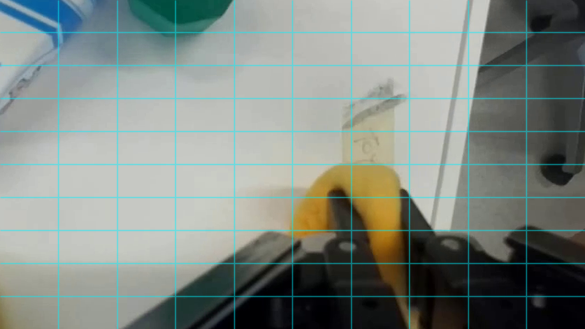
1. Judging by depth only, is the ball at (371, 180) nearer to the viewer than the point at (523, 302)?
No.
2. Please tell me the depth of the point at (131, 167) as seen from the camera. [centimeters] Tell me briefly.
Around 20.9 centimeters.
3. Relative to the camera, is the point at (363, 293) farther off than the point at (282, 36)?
No.
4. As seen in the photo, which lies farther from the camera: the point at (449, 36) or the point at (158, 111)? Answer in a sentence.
The more distant is the point at (449, 36).
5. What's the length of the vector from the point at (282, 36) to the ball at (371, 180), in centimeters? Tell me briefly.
8.7 centimeters
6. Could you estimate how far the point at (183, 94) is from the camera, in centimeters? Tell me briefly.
21.1 centimeters.
